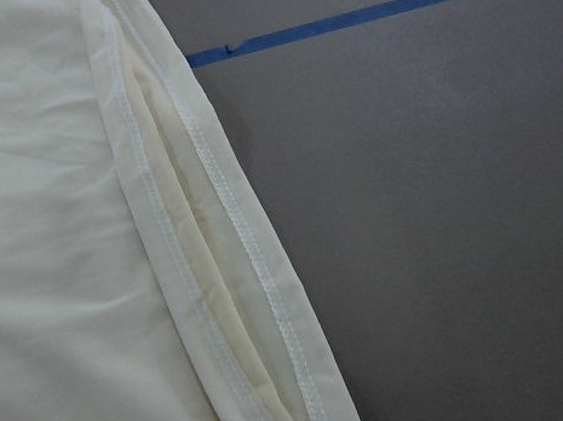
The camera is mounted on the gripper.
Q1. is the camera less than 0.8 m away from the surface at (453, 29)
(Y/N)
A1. Y

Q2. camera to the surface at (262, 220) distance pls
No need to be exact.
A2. about 0.30 m

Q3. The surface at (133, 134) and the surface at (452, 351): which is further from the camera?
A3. the surface at (133, 134)

